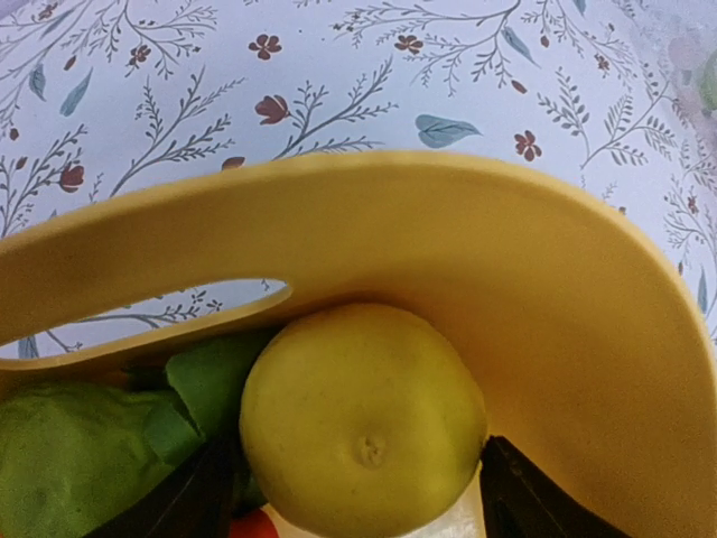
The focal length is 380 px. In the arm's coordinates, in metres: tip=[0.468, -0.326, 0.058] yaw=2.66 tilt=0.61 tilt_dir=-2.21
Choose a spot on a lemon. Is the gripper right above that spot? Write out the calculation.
Lemon: pixel (364, 428)
Spot straight below the gripper: (356, 457)
Error right in the picture ~ 0.001 m
Error up in the picture ~ 0.012 m
Picture right, in the arm's axes = (cos(yaw), sin(yaw)) = (cos(2.66), sin(2.66)) = (-0.886, 0.463)
Picture up, in the arm's axes = (-sin(yaw), cos(yaw)) = (-0.463, -0.886)
Move = error right * picture right + error up * picture up = 0.001 * (-0.886, 0.463) + 0.012 * (-0.463, -0.886) = (-0.006, -0.010) m
Goal = tip + move = (0.468, -0.326) + (-0.006, -0.010) = (0.462, -0.336) m
Distance to move = sqrt((-0.006)**2 + (-0.010)**2) = 0.012 m
Lined up (within 0.02 m)? 0.012 < 0.02, so yes
